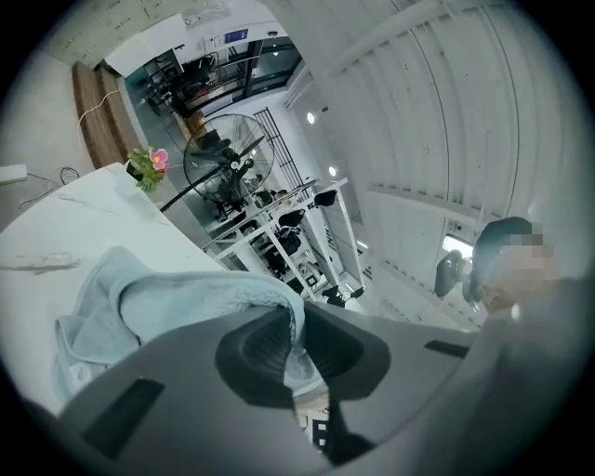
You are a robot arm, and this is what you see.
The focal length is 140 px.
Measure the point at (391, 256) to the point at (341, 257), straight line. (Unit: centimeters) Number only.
127.5

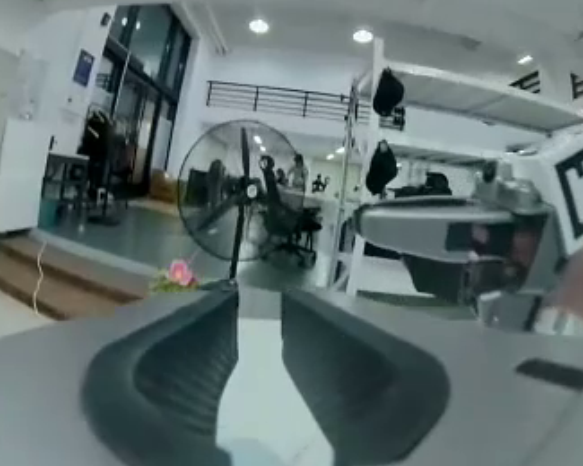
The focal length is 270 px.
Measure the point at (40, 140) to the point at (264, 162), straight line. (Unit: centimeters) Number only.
231.3

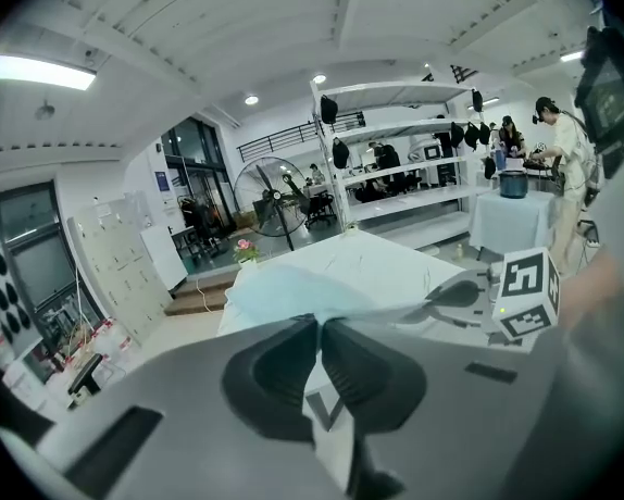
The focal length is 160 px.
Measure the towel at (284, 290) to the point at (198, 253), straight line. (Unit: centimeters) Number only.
363.8

